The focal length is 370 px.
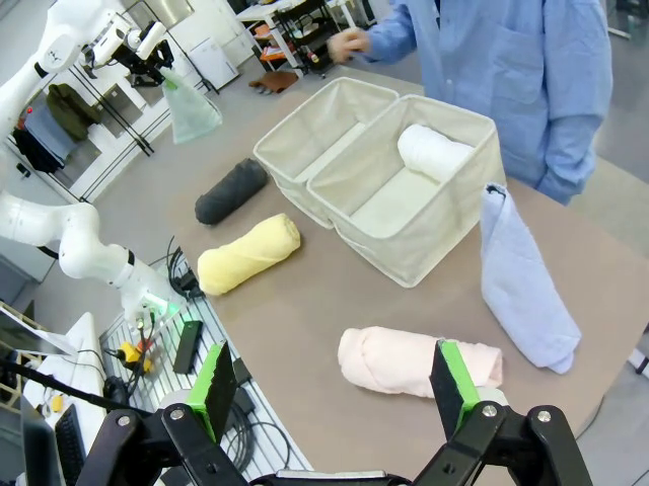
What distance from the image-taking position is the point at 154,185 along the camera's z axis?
3245mm

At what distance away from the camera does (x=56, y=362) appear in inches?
41.58

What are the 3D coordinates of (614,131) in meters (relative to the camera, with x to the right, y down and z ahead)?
(1.600, -0.668, 1.523)

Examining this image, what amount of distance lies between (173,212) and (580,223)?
104.7 centimetres

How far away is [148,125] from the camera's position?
3853 millimetres

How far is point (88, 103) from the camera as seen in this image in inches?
128.39

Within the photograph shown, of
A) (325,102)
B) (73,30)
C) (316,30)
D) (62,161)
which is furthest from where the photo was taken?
(62,161)

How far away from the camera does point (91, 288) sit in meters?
2.82

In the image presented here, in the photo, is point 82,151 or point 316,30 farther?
point 82,151

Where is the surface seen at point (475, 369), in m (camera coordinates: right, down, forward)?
(0.186, 0.147, 0.420)

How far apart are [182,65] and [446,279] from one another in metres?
4.26

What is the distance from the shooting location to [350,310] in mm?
624

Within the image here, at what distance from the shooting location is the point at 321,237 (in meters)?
0.74

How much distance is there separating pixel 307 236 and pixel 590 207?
55.98 inches

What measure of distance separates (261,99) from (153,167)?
4.393 ft

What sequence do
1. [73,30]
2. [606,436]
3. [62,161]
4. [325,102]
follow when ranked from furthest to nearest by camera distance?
1. [62,161]
2. [606,436]
3. [325,102]
4. [73,30]

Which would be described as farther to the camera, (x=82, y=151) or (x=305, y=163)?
(x=82, y=151)

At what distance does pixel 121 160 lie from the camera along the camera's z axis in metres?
3.86

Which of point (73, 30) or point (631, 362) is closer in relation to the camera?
point (73, 30)

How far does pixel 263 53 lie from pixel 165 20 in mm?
1348

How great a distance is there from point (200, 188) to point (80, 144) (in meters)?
3.55

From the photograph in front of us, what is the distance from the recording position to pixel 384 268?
612 mm

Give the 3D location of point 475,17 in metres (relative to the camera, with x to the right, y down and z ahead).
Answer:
(0.253, -0.396, 0.502)
